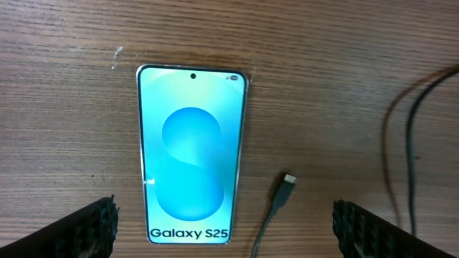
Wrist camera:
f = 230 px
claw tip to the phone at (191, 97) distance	8.1 cm
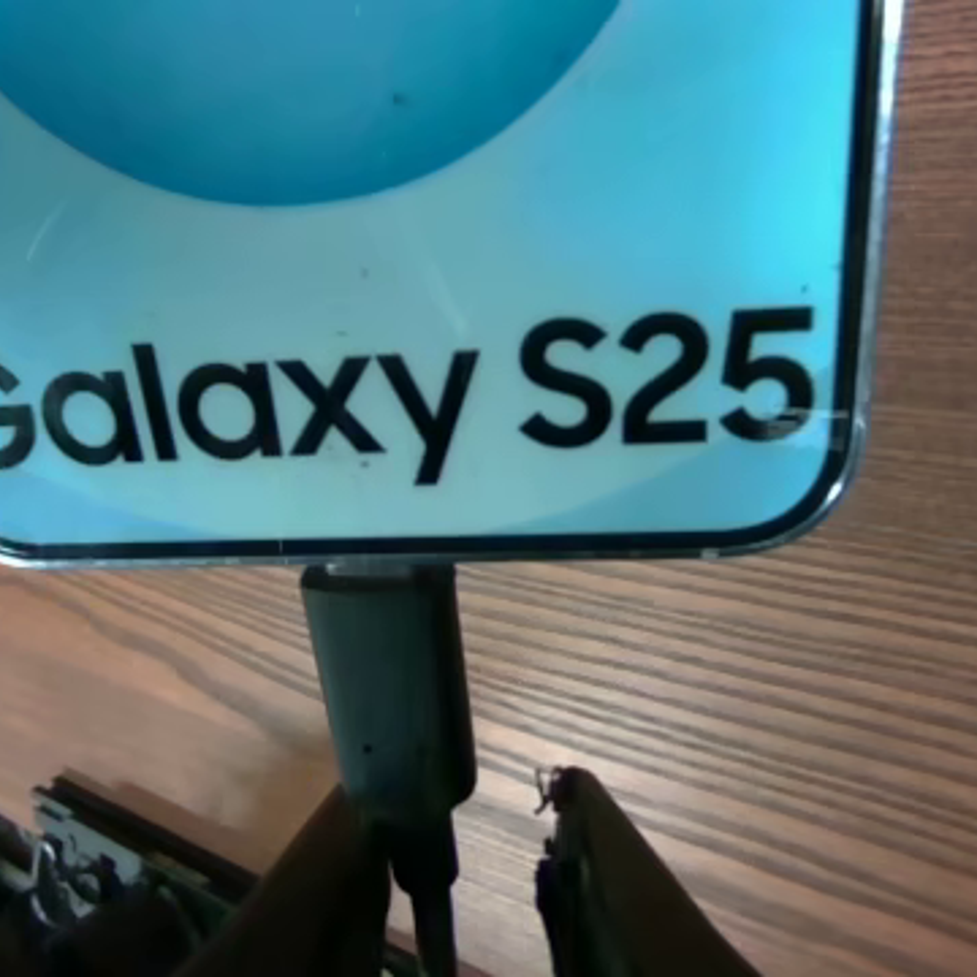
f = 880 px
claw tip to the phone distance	6.1 cm
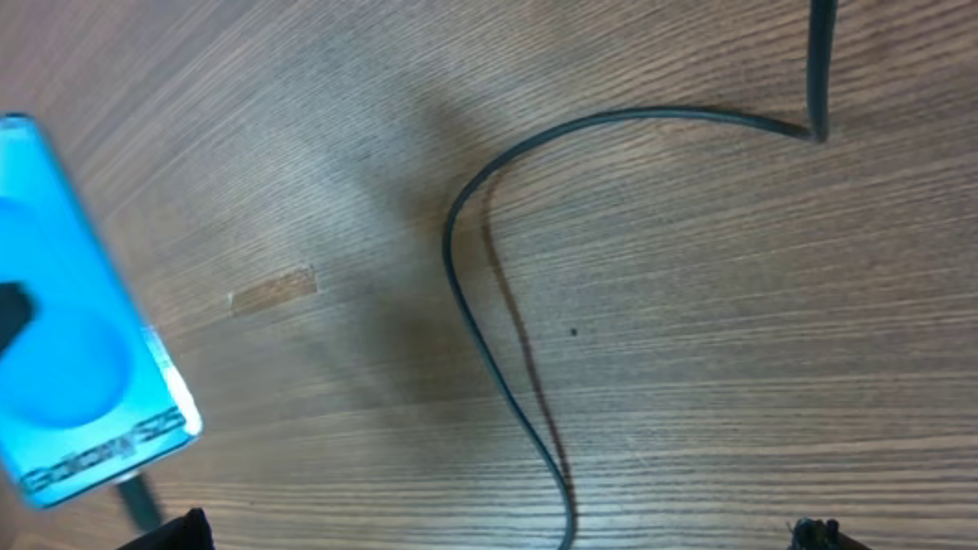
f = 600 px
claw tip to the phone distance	21.8 cm
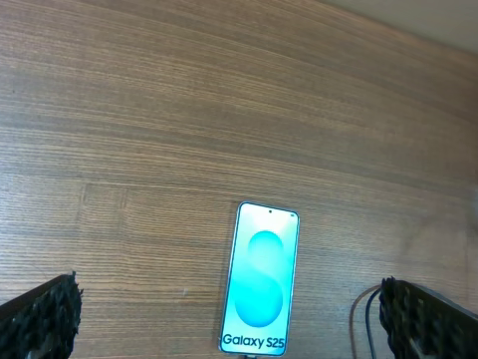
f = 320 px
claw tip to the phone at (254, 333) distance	24.8 cm
